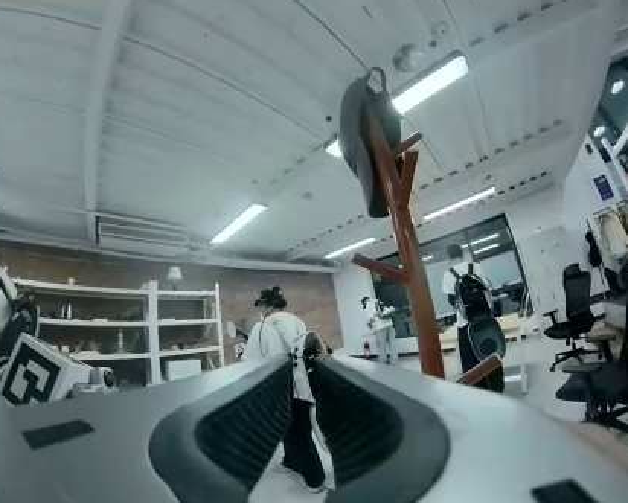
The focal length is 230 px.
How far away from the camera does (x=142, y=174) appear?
2050 mm

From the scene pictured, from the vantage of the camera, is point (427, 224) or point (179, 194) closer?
point (179, 194)

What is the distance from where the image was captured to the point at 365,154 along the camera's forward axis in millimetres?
372

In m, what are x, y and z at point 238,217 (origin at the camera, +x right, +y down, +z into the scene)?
(-0.876, -0.396, 2.564)

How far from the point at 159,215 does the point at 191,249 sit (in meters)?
0.893

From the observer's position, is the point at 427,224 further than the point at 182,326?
Yes

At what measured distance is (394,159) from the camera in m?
0.370

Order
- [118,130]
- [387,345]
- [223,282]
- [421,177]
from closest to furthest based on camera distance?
1. [118,130]
2. [421,177]
3. [223,282]
4. [387,345]

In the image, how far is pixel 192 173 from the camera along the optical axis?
7.304ft

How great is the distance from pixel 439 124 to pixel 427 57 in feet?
2.833

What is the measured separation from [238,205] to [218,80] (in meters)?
1.846

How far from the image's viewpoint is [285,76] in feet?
4.623

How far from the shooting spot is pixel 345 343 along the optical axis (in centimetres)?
561.5

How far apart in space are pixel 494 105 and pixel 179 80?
2890 millimetres

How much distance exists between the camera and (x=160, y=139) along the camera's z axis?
5.562ft

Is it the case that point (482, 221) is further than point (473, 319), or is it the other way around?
point (482, 221)

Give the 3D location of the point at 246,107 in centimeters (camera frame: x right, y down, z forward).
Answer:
(-54.0, -115.9, 160.8)

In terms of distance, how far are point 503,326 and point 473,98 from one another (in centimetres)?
241.2

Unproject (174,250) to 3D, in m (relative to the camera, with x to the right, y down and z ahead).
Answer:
(-2.250, 0.002, 3.350)

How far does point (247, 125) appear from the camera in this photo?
1794mm

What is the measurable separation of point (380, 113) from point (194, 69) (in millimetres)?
1579

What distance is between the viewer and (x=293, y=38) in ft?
3.741

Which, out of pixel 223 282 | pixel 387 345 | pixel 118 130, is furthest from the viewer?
pixel 387 345
